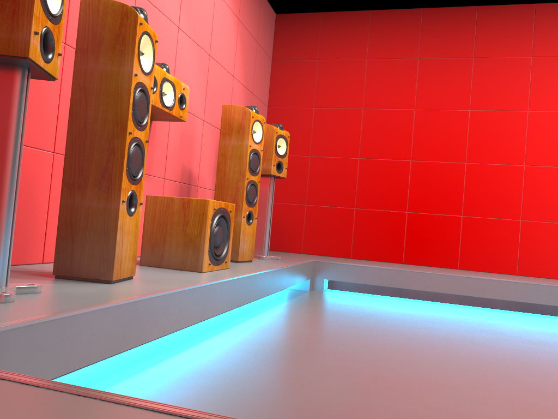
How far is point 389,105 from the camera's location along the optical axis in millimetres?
4755

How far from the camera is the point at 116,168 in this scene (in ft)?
5.72

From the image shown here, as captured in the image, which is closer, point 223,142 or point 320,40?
point 223,142

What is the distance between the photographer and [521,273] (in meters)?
4.35

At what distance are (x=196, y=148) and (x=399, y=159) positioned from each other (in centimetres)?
211

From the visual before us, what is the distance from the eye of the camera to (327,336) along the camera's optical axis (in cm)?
232

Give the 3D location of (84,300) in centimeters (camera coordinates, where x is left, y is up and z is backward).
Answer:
(55, -26, -137)

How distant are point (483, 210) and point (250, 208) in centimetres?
242

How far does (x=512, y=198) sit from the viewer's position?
441 centimetres

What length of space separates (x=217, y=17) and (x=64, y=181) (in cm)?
243

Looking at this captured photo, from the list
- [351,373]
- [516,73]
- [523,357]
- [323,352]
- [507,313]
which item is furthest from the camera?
[516,73]

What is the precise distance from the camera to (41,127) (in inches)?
82.6

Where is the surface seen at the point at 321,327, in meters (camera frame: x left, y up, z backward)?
(-0.22, -0.62, -2.53)

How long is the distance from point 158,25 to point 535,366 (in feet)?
8.89

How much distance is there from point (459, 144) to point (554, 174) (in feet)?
2.80

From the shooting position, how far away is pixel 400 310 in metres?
3.36

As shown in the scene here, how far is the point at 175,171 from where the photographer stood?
129 inches

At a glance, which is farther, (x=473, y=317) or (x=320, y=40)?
(x=320, y=40)

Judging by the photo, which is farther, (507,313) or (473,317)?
(507,313)

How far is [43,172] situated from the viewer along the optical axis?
6.99ft

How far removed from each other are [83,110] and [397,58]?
146 inches

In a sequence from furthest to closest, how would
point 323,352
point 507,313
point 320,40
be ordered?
point 320,40, point 507,313, point 323,352

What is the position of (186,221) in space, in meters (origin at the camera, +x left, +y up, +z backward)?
(0.46, -0.06, -2.39)
